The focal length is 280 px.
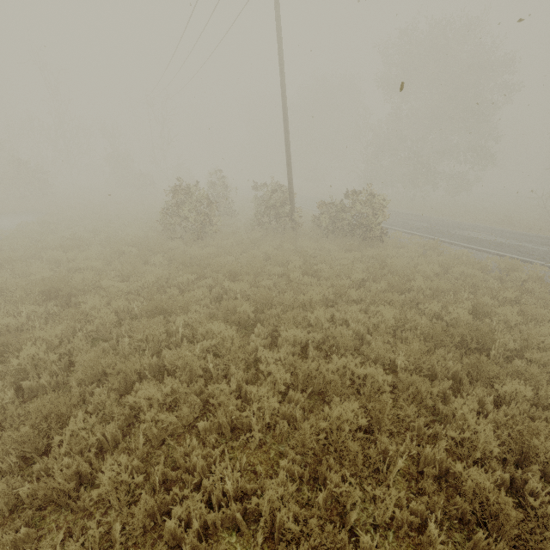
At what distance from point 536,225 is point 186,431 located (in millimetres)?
26101

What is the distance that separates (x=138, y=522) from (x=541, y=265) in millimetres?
15415

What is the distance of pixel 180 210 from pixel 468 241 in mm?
14561

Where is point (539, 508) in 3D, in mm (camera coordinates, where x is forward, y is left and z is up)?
(3238, -3112, -2747)

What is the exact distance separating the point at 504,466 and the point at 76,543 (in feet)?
16.3

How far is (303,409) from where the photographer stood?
440 centimetres

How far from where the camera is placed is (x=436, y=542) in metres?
2.84

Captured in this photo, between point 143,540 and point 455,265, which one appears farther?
point 455,265

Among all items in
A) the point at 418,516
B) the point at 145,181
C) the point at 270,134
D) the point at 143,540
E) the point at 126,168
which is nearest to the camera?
the point at 143,540

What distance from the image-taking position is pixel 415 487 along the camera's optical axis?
351 centimetres

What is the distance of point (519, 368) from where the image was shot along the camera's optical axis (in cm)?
502

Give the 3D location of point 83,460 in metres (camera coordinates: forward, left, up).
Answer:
(3.46, 2.41, -2.33)

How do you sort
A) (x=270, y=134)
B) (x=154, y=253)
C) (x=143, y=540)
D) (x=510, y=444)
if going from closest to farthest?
(x=143, y=540), (x=510, y=444), (x=154, y=253), (x=270, y=134)

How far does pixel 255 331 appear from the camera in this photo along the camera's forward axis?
242 inches

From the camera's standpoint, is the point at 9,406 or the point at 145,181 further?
the point at 145,181

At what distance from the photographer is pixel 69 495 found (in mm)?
3244

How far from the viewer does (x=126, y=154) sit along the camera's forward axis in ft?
102
